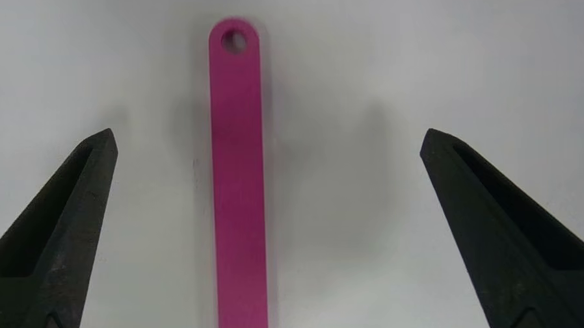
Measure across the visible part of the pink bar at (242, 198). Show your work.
True size ~ 1.8 cm
Edge pixels: (213, 199), (264, 198)
Apparent size = sqrt((264 - 213)**2 + (199 - 198)**2) = 51 px
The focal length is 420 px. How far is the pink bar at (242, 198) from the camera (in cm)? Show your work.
Distance from the camera = focal length * true size / apparent size = 420 * 1.8 / 51 = 14.8 cm
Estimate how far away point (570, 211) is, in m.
0.164
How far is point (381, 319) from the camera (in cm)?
16.1
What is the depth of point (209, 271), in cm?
15.6
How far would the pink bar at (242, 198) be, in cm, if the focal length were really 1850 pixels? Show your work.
Distance from the camera = focal length * true size / apparent size = 1850 * 1.8 / 51 = 65.3 cm
